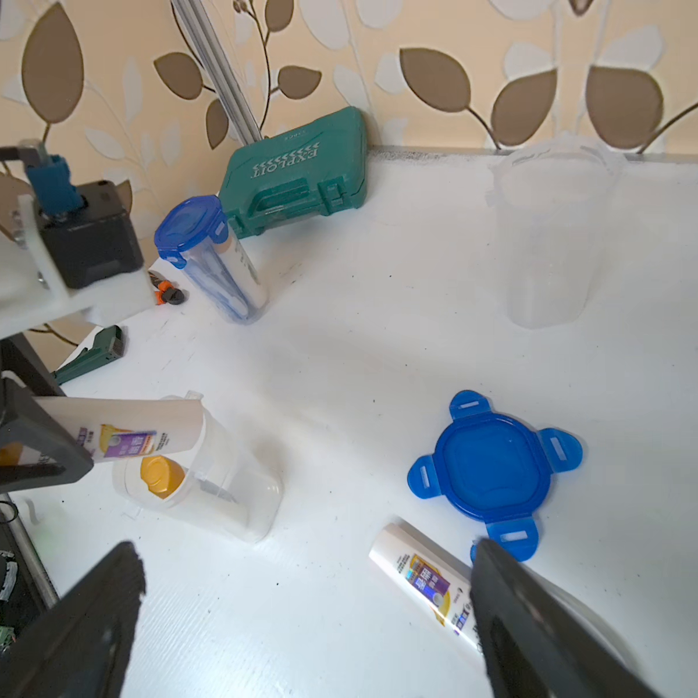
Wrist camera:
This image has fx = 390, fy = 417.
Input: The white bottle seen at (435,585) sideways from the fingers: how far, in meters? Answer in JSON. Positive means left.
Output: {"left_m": -0.098}
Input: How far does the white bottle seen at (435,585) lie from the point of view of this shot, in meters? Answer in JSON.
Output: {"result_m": 0.284}
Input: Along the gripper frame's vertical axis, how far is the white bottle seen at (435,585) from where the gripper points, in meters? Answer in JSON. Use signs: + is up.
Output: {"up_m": -0.187}
